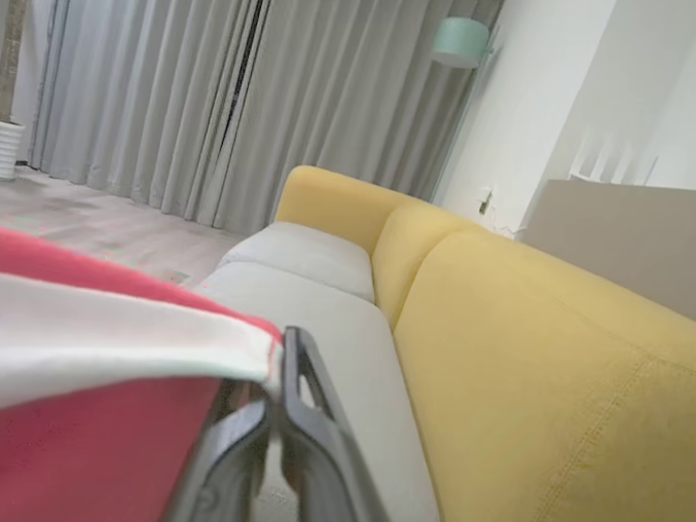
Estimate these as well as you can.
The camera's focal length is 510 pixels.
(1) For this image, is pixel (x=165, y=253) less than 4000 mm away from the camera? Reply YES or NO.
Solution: YES
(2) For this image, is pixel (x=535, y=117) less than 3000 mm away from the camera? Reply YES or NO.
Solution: YES
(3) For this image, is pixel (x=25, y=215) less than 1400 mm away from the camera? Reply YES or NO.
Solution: NO
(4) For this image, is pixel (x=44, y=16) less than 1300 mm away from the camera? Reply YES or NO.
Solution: NO
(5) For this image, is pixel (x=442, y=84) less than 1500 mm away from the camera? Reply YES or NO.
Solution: NO
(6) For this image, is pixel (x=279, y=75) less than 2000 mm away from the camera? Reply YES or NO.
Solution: NO
